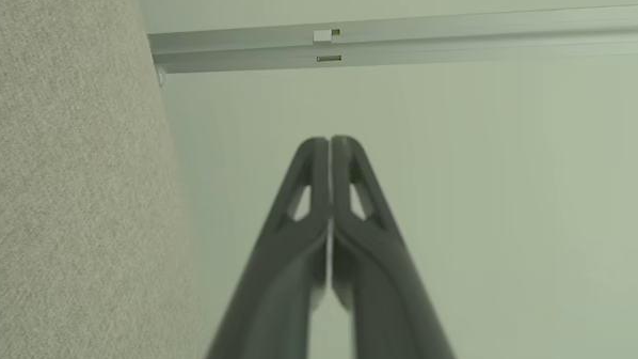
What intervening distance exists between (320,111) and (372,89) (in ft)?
0.28

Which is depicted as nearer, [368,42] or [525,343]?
[368,42]

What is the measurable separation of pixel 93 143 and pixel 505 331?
0.86m

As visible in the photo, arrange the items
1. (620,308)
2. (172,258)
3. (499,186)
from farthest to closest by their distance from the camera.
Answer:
(620,308) → (499,186) → (172,258)

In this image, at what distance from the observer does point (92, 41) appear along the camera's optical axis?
0.28 meters

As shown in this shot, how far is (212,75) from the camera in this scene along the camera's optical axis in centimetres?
74.0

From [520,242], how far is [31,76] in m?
0.78

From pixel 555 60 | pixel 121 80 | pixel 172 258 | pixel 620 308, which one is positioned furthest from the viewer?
pixel 620 308

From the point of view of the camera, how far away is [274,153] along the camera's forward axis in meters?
0.81

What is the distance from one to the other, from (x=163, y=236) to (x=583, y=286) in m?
0.76

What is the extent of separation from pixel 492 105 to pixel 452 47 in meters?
0.11

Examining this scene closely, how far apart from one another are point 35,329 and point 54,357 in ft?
0.07

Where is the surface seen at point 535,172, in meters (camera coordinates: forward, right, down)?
(0.781, 0.324, -0.011)

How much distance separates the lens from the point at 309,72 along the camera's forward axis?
0.73m

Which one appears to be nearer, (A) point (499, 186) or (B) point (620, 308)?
(A) point (499, 186)

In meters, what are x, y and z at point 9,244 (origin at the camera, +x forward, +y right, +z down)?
(0.218, -0.130, 0.027)

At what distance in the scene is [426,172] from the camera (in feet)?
2.63

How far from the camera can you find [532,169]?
0.78 metres

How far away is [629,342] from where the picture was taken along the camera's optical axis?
0.95m

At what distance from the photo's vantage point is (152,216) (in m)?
0.37

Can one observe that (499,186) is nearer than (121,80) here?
No

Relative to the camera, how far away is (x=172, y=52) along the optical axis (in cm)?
71.3

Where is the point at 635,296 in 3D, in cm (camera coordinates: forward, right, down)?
(89.5, 53.6, 19.7)
